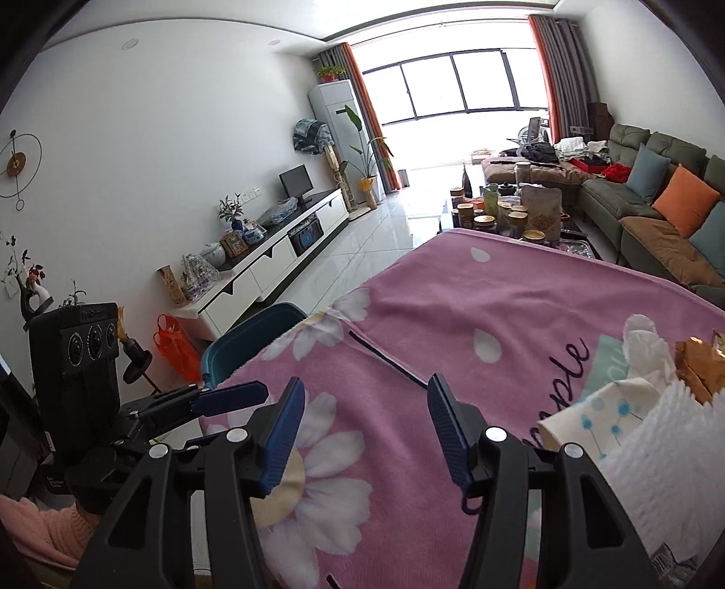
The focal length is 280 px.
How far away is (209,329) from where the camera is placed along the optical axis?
4.893 feet

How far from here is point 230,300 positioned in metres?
1.63

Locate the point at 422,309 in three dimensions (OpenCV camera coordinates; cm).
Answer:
(5.8, -0.4, 27.9)

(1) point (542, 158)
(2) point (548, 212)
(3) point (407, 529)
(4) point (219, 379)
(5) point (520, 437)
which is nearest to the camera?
(3) point (407, 529)

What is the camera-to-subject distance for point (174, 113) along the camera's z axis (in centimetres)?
130.2

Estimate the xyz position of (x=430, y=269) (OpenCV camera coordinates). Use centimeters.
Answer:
(8.1, -5.5, 34.1)

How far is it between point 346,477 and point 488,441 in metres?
0.13

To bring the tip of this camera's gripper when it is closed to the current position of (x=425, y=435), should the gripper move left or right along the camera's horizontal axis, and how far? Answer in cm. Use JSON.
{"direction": "right", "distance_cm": 4.0}

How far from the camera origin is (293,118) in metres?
2.50

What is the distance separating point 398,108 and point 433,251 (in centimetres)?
485.4

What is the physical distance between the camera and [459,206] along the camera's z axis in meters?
1.01

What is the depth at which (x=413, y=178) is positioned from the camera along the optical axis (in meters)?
3.93

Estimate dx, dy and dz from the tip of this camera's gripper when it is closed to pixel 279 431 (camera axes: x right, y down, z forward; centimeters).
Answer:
(-3.0, 0.4, -4.4)

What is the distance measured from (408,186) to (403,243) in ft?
6.42

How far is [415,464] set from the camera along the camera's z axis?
16.3 cm

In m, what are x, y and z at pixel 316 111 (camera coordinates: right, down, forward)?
(-0.610, -2.493, 2.742)

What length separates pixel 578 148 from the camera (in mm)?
1695

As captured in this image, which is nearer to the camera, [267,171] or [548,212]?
[548,212]

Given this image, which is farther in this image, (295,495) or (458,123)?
(458,123)

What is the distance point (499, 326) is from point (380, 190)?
11.429 feet

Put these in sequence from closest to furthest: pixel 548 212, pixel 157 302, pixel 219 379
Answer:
1. pixel 219 379
2. pixel 548 212
3. pixel 157 302

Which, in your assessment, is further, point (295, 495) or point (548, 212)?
point (548, 212)

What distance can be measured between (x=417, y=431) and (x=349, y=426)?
52 millimetres

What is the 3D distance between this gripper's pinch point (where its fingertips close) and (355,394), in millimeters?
98

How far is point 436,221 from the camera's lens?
2.43 metres

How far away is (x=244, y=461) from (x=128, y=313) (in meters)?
1.85

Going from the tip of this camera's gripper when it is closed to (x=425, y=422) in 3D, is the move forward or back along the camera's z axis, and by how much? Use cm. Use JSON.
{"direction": "forward", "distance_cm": 5.7}
